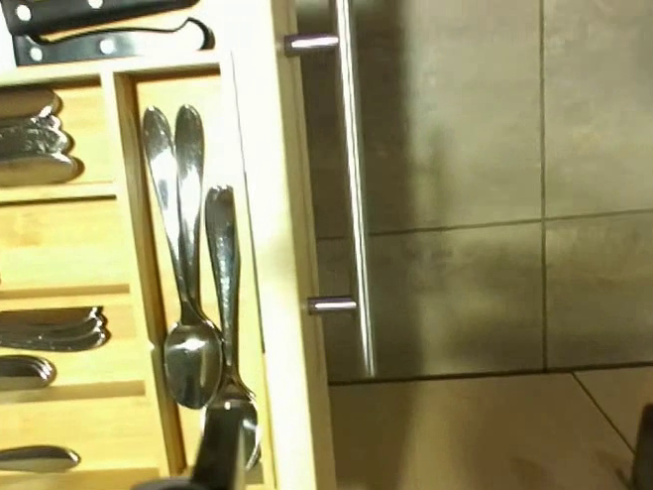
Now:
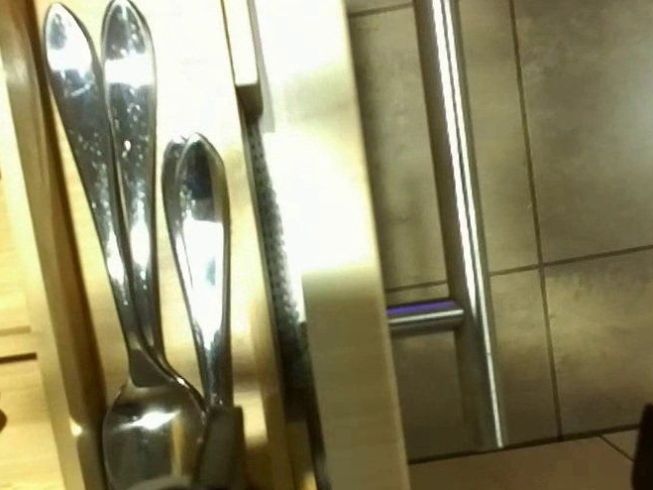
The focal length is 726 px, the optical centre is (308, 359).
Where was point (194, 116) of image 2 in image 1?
[225, 175]
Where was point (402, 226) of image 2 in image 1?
[424, 175]
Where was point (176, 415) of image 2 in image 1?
[205, 343]
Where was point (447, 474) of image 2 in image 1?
[436, 392]
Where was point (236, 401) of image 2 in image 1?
[240, 336]
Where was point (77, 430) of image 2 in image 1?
[151, 346]
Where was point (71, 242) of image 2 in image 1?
[152, 239]
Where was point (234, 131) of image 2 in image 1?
[242, 186]
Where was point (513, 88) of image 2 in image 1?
[535, 59]
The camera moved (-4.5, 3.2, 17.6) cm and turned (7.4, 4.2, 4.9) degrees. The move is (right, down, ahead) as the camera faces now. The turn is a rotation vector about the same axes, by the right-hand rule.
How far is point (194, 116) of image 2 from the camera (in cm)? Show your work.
Match in image 1: (225, 175)
Lens distortion: small
Without the rotation = (225, 175) rotated by (-7.4, -4.2, -4.9) degrees = (162, 280)
Disparity in y = 280 - 116 = 164 px
Pixels from centre = 280 - 359 = -79 px
Depth = (focal length × move down - pixels from centre × move ahead) / disparity = (726 × 3.2 - (-79) × 17.6) / 164 = (2323.2 - (-1390.4)) / 164 = 3713.6 / 164 = 22.6 cm
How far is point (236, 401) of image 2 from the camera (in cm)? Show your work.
Match in image 1: (240, 336)
Lens distortion: small
Without the rotation = (240, 336) rotated by (-7.4, -4.2, -4.9) degrees = (188, 438)
Disparity in x = 188 - 236 = -48 px
Pixels from centre = 188 - 308 = -120 px
Depth = (focal length × move right - pixels from centre × move ahead) / disparity = (726 × (-4.5) - (-120) × 17.6) / (-48) = (-3267 - (-2112)) / (-48) = -1155 / (-48) = 24.1 cm
